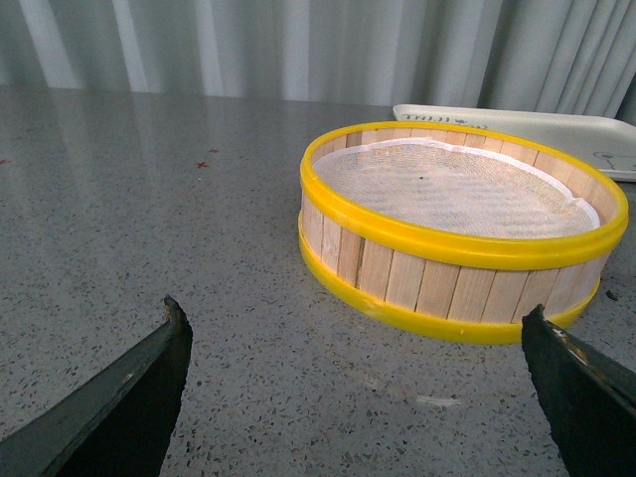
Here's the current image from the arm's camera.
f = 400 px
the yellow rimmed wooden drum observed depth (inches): 8
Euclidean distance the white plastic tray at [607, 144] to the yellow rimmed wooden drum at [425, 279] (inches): 22
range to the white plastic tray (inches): 23
